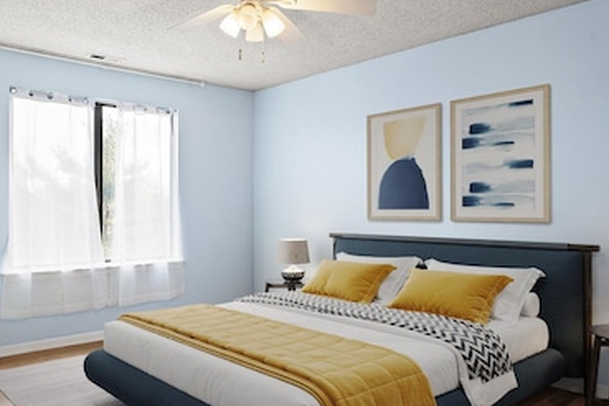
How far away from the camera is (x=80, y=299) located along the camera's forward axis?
16.2 feet

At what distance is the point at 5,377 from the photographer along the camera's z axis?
3.94 meters

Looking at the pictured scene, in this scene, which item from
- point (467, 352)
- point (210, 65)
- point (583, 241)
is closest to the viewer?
point (467, 352)

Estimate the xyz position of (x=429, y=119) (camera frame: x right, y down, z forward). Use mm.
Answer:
(1048, -688, 4347)

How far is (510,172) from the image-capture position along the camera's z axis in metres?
3.82

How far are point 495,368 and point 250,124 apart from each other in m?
4.31

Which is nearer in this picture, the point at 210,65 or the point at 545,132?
the point at 545,132

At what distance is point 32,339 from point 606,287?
15.2 ft

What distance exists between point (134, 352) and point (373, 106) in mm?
3010

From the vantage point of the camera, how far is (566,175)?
3.54 metres

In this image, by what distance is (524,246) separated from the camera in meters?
3.65

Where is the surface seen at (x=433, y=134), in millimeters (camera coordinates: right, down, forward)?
(1073, -564, 4328)

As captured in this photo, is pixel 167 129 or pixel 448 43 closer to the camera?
pixel 448 43

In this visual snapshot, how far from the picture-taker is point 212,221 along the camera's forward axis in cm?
590

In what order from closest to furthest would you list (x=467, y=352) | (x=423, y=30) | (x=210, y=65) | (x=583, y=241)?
1. (x=467, y=352)
2. (x=583, y=241)
3. (x=423, y=30)
4. (x=210, y=65)

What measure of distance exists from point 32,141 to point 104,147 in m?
0.66

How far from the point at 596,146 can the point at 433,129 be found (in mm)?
1288

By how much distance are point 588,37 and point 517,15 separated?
520 mm

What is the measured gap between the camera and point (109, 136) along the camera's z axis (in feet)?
17.1

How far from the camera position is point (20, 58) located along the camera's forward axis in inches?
185

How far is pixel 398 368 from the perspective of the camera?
2338 mm

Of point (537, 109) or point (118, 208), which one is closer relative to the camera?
point (537, 109)

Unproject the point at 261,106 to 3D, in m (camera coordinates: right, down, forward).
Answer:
(-0.49, -1.12, 6.20)
